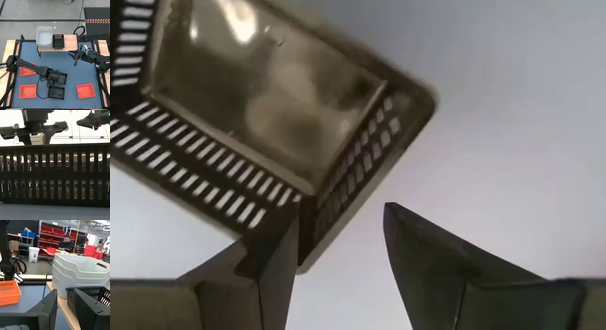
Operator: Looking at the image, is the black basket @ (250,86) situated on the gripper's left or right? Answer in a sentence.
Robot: Relative to the end effector, the black basket @ (250,86) falls on the left.
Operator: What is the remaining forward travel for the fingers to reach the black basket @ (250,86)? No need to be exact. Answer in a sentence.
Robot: Measured along the approach axis, the fingertips are short of the black basket @ (250,86) by 9 cm.
